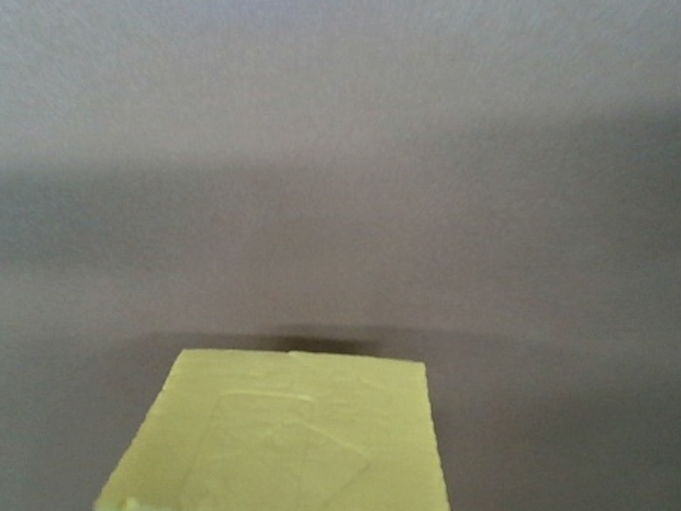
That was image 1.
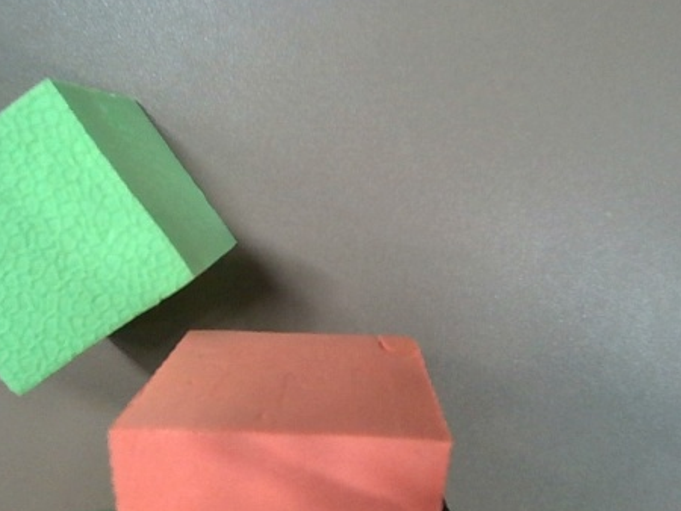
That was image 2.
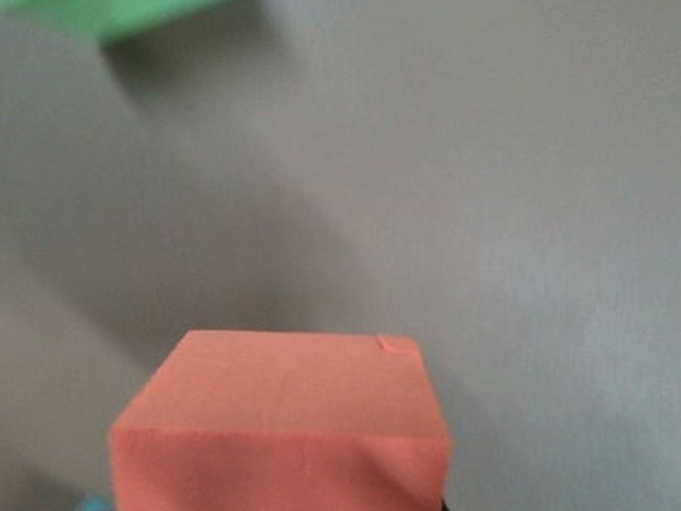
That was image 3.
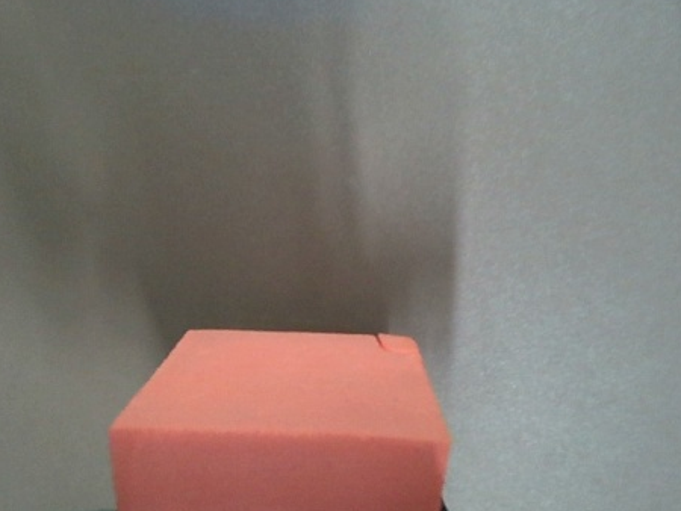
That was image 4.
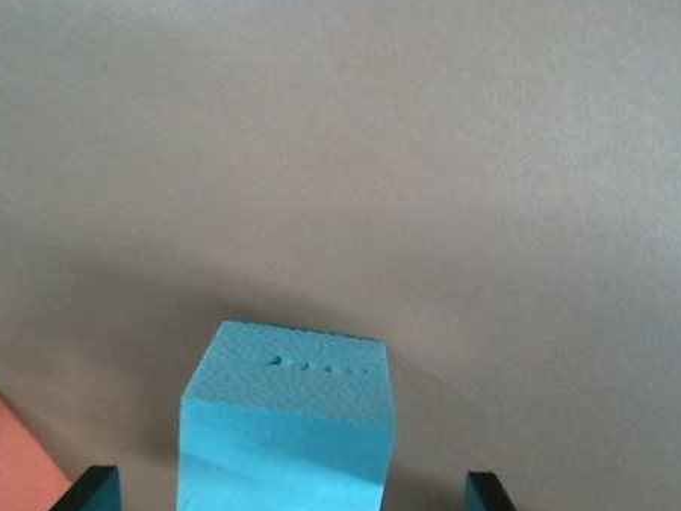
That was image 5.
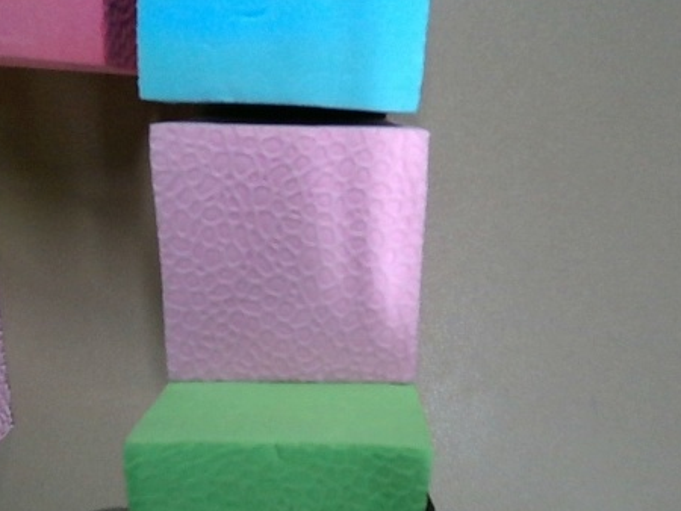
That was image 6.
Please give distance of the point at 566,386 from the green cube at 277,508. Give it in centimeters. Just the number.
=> 13.8
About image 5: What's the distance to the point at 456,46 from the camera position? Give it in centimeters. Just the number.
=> 18.8
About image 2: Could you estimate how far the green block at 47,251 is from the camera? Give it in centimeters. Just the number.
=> 14.8
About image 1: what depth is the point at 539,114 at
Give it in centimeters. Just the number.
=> 16.0
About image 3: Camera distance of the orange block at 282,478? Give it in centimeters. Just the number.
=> 10.4
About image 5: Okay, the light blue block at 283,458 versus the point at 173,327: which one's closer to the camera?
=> light blue block at 283,458
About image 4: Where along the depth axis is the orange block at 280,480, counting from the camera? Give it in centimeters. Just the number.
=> 10.6
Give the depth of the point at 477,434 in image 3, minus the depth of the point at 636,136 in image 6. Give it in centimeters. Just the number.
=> 4.1
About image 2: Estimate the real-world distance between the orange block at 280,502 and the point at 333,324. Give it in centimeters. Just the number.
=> 10.7
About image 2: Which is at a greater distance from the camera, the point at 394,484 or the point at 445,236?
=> point at 445,236
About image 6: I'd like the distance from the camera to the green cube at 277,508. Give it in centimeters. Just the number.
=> 11.0
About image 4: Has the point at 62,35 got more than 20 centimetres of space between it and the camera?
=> No
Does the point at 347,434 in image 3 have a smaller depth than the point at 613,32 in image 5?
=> Yes
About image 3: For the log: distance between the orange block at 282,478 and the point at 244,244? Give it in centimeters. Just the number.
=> 12.7
